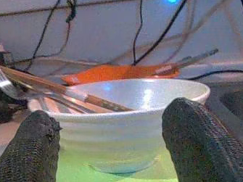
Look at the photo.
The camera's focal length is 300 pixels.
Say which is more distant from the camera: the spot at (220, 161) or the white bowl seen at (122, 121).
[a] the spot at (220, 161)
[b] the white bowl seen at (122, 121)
[b] the white bowl seen at (122, 121)

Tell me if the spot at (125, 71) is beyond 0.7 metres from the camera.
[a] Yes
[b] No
[b] No

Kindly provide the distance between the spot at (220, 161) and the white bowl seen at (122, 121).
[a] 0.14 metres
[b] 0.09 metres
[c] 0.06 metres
[a] 0.14 metres

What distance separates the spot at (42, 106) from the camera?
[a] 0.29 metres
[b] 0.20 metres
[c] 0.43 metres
[a] 0.29 metres

